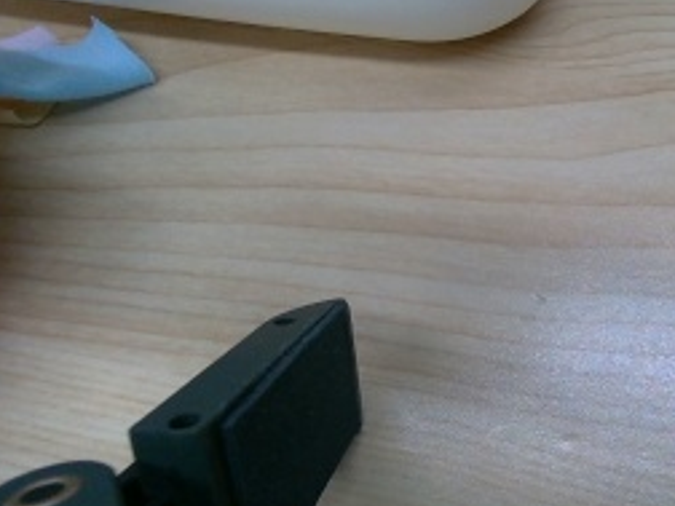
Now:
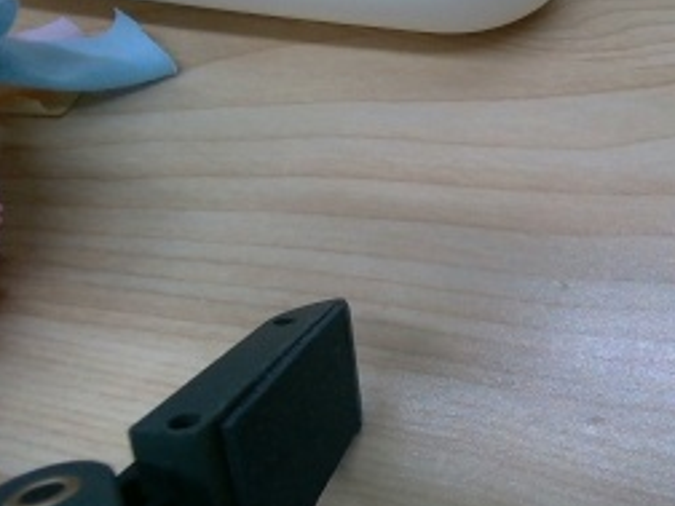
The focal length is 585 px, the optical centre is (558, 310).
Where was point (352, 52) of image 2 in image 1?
[332, 60]
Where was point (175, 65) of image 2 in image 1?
[153, 74]
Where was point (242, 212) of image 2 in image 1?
[217, 224]
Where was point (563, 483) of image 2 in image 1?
[537, 500]
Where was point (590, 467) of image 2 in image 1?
[565, 484]
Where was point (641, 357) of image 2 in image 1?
[618, 371]
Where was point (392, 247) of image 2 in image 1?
[368, 259]
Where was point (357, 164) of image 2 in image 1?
[335, 175]
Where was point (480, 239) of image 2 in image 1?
[458, 251]
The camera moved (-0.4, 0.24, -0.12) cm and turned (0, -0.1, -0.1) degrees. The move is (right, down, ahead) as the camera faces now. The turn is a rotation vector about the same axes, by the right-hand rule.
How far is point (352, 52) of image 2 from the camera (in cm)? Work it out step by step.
Match in image 1: (332, 60)
Lens distortion: small
With the camera's turn undone = (332, 60) rotated by (0, 0.1, 0.1) degrees = (334, 60)
Shift in x = 334 - 352 = -18 px
Pixels from centre = 334 - 558 = -224 px
Depth = (focal length * move right - pixels from centre * move ahead) / shift = (585 * (-0.4) - (-224) * (-0.12)) / (-18) = (-234 - 26.88) / (-18) = -260.88 / (-18) = 14.5 cm
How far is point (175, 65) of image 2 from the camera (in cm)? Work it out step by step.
Match in image 1: (153, 74)
Lens distortion: small
With the camera's turn undone = (153, 74) rotated by (0, 0.1, 0.1) degrees = (155, 74)
Shift in x = 155 - 175 = -20 px
Pixels from centre = 155 - 558 = -403 px
Depth = (focal length * move right - pixels from centre * move ahead) / shift = (585 * (-0.4) - (-403) * (-0.12)) / (-20) = (-234 - 48.36) / (-20) = -282.36 / (-20) = 14.1 cm
